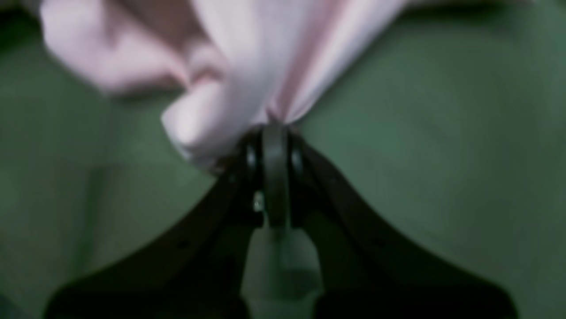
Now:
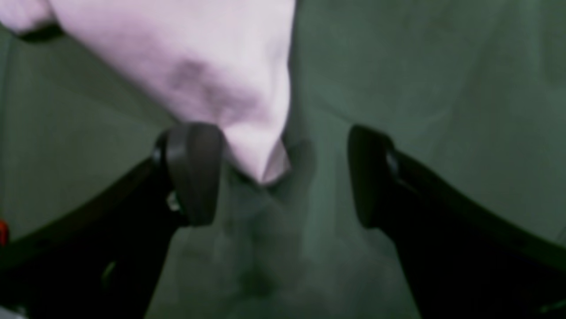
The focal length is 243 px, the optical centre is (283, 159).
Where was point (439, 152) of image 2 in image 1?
[536, 279]
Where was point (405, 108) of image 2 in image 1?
[501, 233]
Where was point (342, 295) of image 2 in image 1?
out of view
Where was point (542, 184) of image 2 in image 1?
out of view
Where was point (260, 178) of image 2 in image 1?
moved
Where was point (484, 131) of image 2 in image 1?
out of view
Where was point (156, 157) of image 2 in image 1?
on the gripper
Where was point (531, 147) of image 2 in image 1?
out of view
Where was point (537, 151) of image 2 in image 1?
out of view
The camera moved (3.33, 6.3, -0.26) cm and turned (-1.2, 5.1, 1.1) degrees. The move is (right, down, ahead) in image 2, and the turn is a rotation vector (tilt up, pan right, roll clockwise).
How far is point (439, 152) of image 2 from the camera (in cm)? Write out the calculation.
Same point in image 1: (536, 279)
Lens distortion: too large to triangulate
Depth by eye ≈ 14.3 cm
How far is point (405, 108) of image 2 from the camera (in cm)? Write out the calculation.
Same point in image 1: (501, 233)
Lens distortion: small
Corrected for the turn = (501, 233) rotated by (1.2, -5.1, -1.1) degrees = (465, 219)
Shift in y = 219 - 108 = 111 px
Pixels from centre = 219 - 159 = 60 px
Depth = (focal length × move down - pixels from centre × move ahead) / shift = (243 × 6.3 - 60 × (-0.26)) / 111 = (1530.9 - (-15.6)) / 111 = 1546.5 / 111 = 13.9 cm
